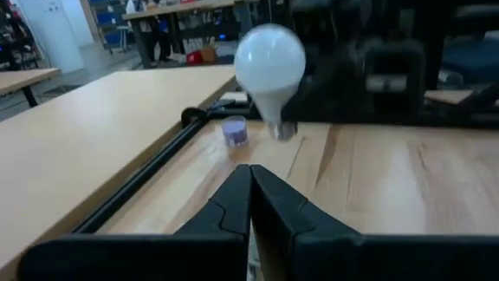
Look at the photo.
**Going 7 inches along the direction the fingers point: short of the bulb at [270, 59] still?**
No.

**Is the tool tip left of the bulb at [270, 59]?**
Yes.

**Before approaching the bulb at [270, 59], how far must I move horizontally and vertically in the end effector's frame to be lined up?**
Right: 1.0 inches / up: 1.2 inches.

